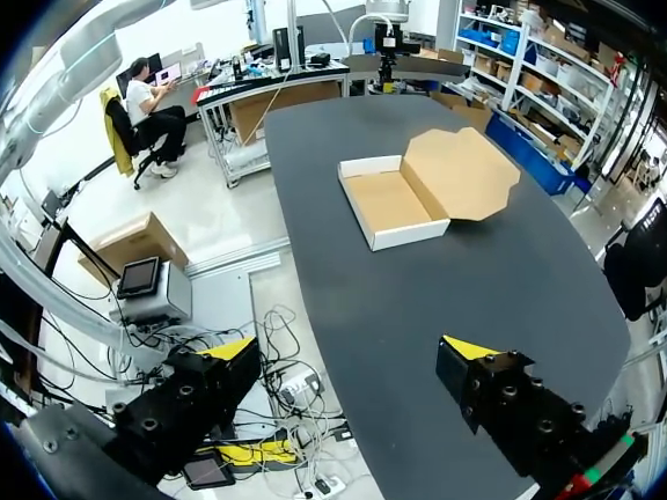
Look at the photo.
range to pixel <381, 229>	41.6 cm
camera depth of pixel <269, 67>	131.1 cm
farther from camera (pixel <425, 308> vs pixel <383, 109>)	Pixel <383, 109>
depth reading for pixel <440, 384>	26.3 cm
3D dist pixel <383, 109> to pixel <378, 115>	6.6 cm
pixel <378, 115> depth	70.1 cm
estimated 3D distance, pixel <425, 308> to pixel <381, 229>	15.7 cm
